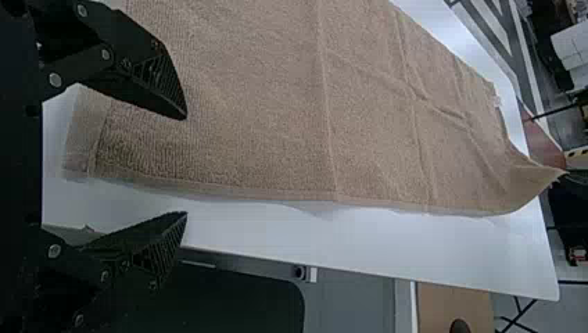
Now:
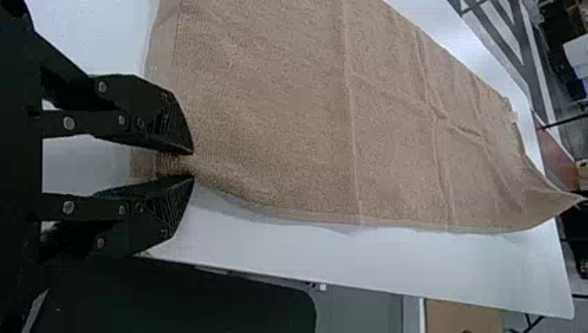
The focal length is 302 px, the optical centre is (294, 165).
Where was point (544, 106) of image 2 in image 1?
[532, 96]
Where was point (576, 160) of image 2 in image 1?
[564, 150]
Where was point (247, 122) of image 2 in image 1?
[209, 95]
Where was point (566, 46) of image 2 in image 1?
[554, 38]
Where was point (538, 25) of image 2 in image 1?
[526, 17]
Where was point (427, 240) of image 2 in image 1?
[407, 221]
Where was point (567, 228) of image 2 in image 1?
[556, 217]
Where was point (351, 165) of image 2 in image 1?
[325, 143]
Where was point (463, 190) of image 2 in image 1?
[446, 172]
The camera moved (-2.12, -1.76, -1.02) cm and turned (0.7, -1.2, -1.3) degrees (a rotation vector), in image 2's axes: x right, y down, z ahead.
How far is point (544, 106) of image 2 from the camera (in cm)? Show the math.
In image 1: (532, 96)
Lens distortion: small
Corrected for the turn = (532, 96) rotated by (-0.7, 1.2, 1.3) degrees = (543, 104)
Shift in y = 104 - 106 = -2 px, too small to triangulate
Depth by eye: about 506.4 cm
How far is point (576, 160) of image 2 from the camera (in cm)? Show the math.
In image 1: (564, 150)
Lens distortion: small
Corrected for the turn = (564, 150) rotated by (-0.7, 1.2, 1.3) degrees = (576, 160)
Shift in x = 576 - 576 = 0 px, too small to triangulate
Depth by eye: about 545.1 cm
